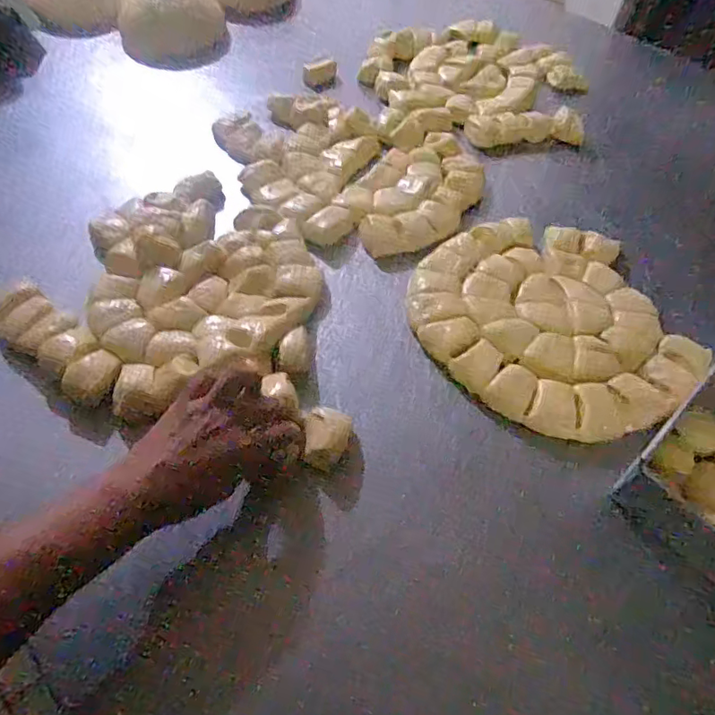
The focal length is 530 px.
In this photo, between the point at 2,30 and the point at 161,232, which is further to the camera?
the point at 2,30

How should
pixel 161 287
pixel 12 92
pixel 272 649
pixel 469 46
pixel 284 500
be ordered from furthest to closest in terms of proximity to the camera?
pixel 469 46 → pixel 12 92 → pixel 161 287 → pixel 284 500 → pixel 272 649

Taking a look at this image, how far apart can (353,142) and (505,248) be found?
25.5 centimetres

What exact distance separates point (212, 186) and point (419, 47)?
449mm

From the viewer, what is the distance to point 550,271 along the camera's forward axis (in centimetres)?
56.4

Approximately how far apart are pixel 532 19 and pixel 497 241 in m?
1.627

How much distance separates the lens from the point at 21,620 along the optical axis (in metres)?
0.278

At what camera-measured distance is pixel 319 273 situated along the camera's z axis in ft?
1.824

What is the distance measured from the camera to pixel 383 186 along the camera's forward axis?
2.102 ft

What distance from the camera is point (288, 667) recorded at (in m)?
0.368

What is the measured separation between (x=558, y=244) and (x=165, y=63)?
2.264 feet

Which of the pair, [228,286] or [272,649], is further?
[228,286]

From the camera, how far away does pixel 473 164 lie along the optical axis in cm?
67.2

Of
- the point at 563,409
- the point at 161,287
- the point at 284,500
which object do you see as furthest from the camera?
the point at 161,287

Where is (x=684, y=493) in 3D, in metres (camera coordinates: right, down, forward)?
(0.259, 0.108, 0.419)

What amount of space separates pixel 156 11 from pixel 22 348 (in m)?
0.644

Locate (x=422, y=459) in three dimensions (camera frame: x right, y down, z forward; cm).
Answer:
(5.6, 8.8, 45.6)

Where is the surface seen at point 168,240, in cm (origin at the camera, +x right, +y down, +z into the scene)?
(-19.6, -12.2, 54.9)

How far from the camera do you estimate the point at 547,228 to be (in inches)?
24.25

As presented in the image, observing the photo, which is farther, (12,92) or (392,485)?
(12,92)

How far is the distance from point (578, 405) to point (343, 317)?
23.7 cm

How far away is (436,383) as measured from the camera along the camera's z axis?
497 mm

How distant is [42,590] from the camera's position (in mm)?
291
